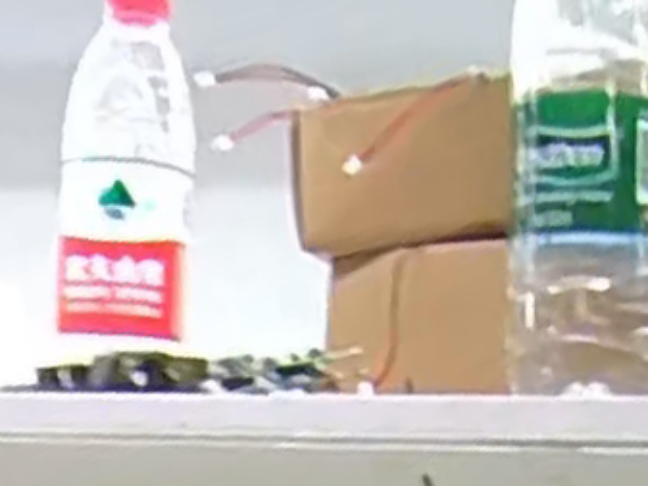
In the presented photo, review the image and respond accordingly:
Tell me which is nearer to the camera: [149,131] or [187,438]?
[187,438]

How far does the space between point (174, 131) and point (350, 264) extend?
0.144 m

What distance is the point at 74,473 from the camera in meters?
0.544

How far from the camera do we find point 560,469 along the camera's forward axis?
48.4 cm

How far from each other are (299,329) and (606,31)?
0.789ft

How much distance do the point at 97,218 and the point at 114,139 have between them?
1.88 inches

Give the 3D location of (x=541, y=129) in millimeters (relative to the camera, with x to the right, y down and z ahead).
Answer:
(85, -45, 540)

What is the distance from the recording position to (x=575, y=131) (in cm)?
53.1

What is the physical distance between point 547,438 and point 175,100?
34.2cm

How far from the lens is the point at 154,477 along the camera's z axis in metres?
0.539

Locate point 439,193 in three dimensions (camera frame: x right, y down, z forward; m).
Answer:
(0.052, -0.023, 0.631)

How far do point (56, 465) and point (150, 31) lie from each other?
0.294 meters

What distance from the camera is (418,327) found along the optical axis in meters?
0.592

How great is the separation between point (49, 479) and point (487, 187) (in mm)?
227

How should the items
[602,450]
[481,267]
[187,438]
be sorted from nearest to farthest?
[602,450]
[187,438]
[481,267]

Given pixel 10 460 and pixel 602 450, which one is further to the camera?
pixel 10 460

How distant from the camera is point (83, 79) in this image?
0.752 meters

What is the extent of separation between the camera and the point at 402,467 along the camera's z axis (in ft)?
1.633

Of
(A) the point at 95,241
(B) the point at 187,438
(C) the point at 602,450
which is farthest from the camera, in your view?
(A) the point at 95,241

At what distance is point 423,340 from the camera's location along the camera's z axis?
589mm

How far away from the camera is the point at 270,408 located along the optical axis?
1.725ft

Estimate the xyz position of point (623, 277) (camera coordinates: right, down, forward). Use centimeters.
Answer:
(11.8, 1.3, 53.8)

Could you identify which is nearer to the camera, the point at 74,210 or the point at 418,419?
the point at 418,419
